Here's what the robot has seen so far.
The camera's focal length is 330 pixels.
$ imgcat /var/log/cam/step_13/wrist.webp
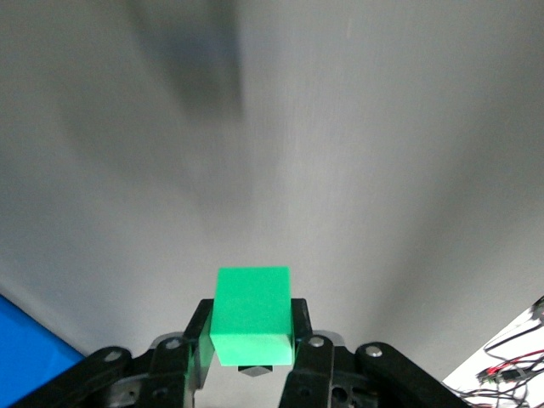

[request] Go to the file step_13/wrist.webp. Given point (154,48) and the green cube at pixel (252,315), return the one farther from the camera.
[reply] point (154,48)
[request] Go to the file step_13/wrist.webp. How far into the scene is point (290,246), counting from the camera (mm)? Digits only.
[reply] 306
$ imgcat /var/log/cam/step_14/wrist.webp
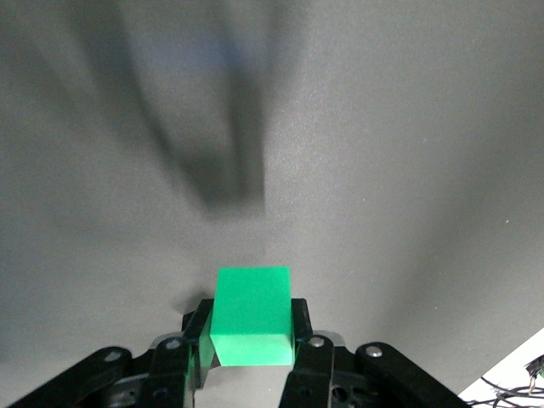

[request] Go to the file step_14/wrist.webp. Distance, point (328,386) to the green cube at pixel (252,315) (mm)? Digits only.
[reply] 58
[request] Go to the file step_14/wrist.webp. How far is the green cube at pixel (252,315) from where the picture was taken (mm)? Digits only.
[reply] 141
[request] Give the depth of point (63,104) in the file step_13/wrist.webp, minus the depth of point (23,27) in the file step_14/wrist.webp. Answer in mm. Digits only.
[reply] 75
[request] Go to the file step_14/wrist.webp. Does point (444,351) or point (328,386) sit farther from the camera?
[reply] point (444,351)
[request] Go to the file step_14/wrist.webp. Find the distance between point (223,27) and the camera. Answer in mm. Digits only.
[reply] 127
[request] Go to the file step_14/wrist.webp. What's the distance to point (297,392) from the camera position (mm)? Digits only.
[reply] 85
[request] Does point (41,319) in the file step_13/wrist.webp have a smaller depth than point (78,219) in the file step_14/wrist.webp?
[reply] No.
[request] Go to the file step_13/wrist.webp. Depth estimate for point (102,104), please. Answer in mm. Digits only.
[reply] 197
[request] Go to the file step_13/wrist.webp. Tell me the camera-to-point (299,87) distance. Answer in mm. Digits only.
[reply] 196
